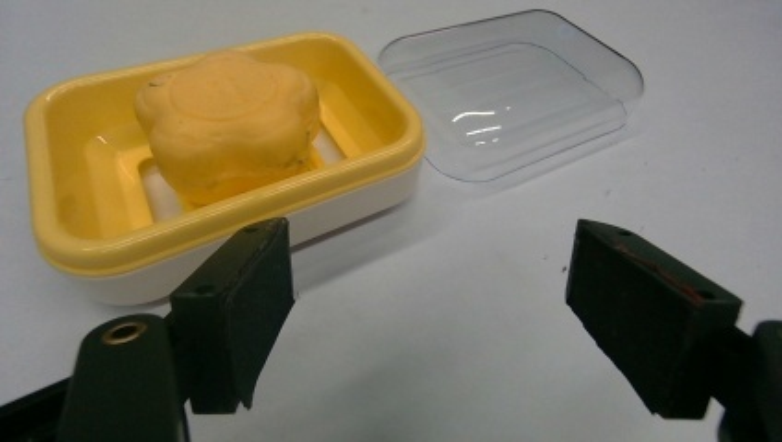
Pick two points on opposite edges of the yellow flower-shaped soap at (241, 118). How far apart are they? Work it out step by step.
True size ≈ 6.0 cm
Opposite edges: (152, 149), (316, 93)
Size in pixels = √((316 − 152)² + (149 − 93)²) = 173 px
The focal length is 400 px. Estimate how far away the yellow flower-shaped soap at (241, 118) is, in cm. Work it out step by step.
Distance from the camera = focal length × true size ÷ size in pixels = 400 × 6.0 ÷ 173 = 13.9 cm
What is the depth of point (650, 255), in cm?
7.7
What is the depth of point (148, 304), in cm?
13.2
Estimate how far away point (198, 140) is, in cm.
12.7
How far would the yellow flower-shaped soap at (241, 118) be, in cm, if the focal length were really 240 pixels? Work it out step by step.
Distance from the camera = focal length × true size ÷ size in pixels = 240 × 6.0 ÷ 173 = 8.3 cm
